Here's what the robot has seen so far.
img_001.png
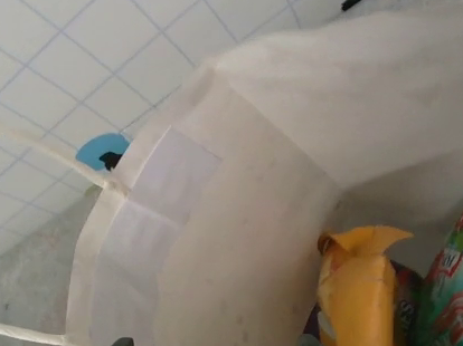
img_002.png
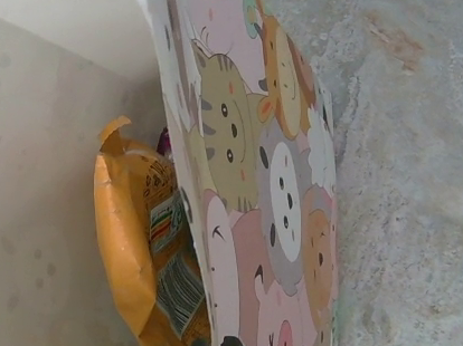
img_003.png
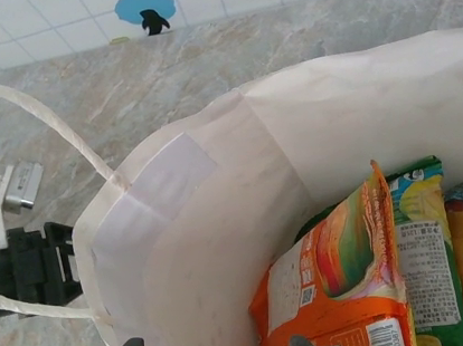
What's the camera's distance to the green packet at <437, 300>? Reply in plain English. It's roughly 22.3 cm from the lens.
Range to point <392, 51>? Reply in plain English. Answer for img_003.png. Roughly 17.8 cm.
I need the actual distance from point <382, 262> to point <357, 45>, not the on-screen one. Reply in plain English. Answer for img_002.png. The distance is about 15.5 cm.
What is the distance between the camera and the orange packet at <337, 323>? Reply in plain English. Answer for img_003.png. Maybe 21.8 cm.
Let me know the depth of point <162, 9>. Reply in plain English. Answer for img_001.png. 48.7 cm.
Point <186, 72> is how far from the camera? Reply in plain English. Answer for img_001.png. The camera is 56.1 cm from point <186, 72>.
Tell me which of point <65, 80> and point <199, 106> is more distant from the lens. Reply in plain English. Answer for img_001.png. It's point <65, 80>.
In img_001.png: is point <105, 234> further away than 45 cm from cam No.
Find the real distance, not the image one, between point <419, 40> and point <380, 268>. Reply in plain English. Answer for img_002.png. 15.7 cm or so.
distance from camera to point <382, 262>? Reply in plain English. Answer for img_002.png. Around 30.1 cm.
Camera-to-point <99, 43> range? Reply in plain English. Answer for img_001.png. About 49.5 cm from the camera.
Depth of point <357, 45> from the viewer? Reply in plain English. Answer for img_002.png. It's 32.3 cm away.
